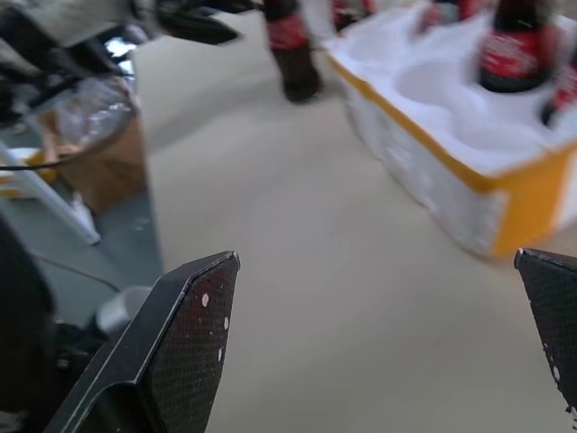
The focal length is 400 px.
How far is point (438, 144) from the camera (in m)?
0.260
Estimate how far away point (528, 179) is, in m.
0.245
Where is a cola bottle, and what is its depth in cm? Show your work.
Position in the image: (289, 40)
Opposite edges: (274, 54), (310, 43)
Size in pixels = sqrt((310 - 274)**2 + (54 - 43)**2) = 38 px
Physical size ~ 4.5 cm
Depth = focal length * physical size / size in pixels = 400 * 4.5 / 38 = 47.4 cm
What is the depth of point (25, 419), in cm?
31.1
